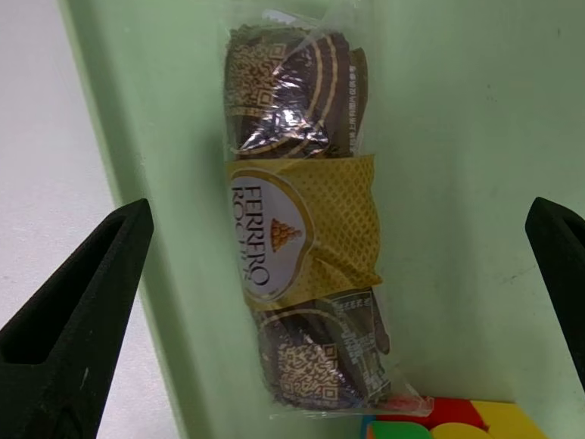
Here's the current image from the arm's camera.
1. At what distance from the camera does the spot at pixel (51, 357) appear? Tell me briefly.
Close to 2.9 inches.
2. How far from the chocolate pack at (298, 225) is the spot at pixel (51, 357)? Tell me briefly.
Best guess: 2.9 inches.
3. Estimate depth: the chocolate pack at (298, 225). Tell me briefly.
About 5.2 inches.
